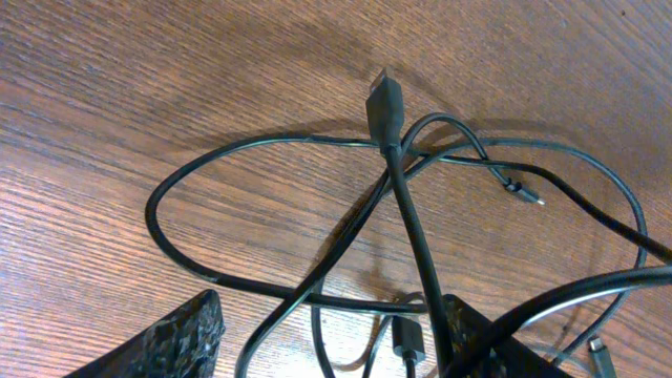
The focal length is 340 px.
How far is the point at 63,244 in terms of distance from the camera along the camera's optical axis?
0.123 metres

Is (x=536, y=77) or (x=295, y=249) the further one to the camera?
(x=536, y=77)

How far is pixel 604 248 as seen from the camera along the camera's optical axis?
22.0cm

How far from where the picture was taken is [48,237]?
0.122 metres

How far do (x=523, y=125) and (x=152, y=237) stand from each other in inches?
7.43

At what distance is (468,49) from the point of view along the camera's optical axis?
16.7cm

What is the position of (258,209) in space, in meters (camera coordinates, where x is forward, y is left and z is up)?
(0.145, 0.033, -0.008)

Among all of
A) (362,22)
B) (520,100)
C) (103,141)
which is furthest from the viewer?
(520,100)

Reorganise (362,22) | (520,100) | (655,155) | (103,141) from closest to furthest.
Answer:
(103,141)
(362,22)
(520,100)
(655,155)

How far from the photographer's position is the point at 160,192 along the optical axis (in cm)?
13.0

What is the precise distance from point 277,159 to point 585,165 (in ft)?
0.607

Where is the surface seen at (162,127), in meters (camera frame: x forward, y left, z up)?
(0.129, 0.066, 0.024)

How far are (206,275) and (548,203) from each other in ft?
0.620

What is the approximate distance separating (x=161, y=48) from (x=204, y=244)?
3.01 inches

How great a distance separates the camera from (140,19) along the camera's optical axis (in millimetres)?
122

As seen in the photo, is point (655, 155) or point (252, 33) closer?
point (252, 33)

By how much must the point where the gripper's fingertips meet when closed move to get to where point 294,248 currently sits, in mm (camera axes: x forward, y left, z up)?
(57, 18, 8)

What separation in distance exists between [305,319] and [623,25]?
9.66 inches

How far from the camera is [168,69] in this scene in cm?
12.7

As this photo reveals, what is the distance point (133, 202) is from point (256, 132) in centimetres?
5.4

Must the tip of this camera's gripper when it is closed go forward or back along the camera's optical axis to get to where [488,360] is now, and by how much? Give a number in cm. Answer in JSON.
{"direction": "back", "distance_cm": 2.6}

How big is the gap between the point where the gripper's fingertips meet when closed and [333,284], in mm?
66

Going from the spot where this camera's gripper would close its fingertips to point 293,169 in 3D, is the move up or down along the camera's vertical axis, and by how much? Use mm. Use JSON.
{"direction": "up", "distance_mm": 42}

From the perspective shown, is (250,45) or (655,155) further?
(655,155)

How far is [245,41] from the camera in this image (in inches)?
5.27

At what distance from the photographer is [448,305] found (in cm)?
9.1

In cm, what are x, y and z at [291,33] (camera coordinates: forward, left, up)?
(13.9, 1.9, 6.4)
